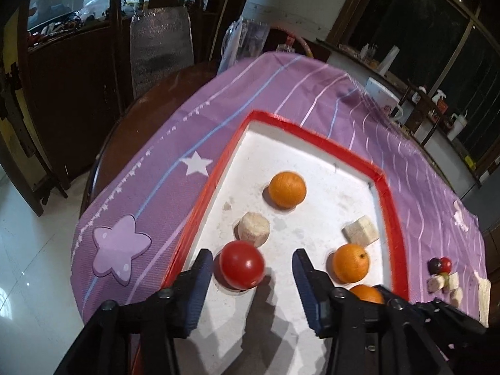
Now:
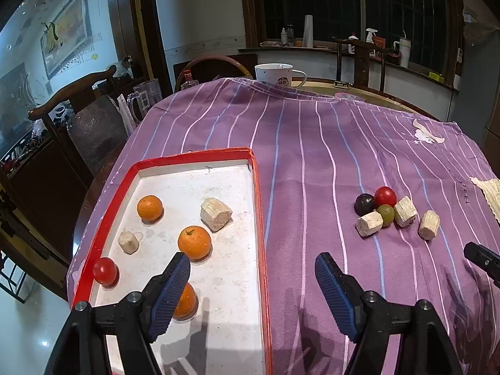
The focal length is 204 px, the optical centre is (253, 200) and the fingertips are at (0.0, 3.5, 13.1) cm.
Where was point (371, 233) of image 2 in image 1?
[436, 291]
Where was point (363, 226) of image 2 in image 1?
[435, 285]
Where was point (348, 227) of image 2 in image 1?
[424, 280]
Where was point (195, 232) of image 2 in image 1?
[367, 257]
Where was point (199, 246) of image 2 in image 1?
[365, 273]
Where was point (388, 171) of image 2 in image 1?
[445, 243]
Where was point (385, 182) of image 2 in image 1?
[442, 251]
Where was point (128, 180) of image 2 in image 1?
[243, 127]
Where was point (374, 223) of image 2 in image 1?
[441, 286]
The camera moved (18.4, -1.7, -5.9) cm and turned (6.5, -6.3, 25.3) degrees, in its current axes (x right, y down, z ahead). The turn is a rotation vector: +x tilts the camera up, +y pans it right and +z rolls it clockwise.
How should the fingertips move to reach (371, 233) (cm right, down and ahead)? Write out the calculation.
In image 1: (436, 291)
Lens distortion: too large to triangulate
Estimated depth ≈ 19.7 cm
Right of the camera ≈ 13.1 cm
Down from the camera ≈ 3.6 cm
Offset = (right, down, depth) - fingertips = (13.1, 3.6, 19.7) - (0.0, 3.5, 13.1) = (13.1, 0.1, 6.6) cm
Is that point where the fingertips would close? no
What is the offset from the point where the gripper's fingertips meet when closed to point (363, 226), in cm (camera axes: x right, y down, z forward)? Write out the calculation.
In image 1: (435, 285)
Lens distortion: too large to triangulate
Estimated depth ≈ 20.0 cm
Right of the camera ≈ 12.3 cm
Down from the camera ≈ 2.8 cm
Offset = (right, down, depth) - fingertips = (12.3, 2.8, 20.0) - (0.0, 3.5, 13.1) = (12.3, -0.7, 6.9) cm
Is that point where the fingertips would close? no
